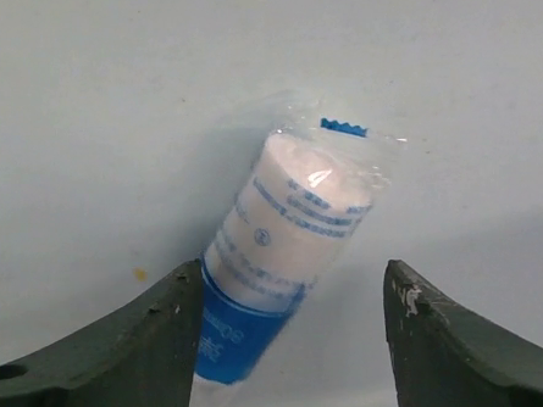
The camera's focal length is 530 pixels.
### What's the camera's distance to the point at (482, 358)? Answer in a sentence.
As far as I can tell, the point at (482, 358) is 77 millimeters from the camera.

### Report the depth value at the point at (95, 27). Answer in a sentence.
The point at (95, 27) appears at a camera distance of 138 millimeters.

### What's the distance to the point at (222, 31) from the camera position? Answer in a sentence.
The camera depth at the point at (222, 31) is 138 millimeters.

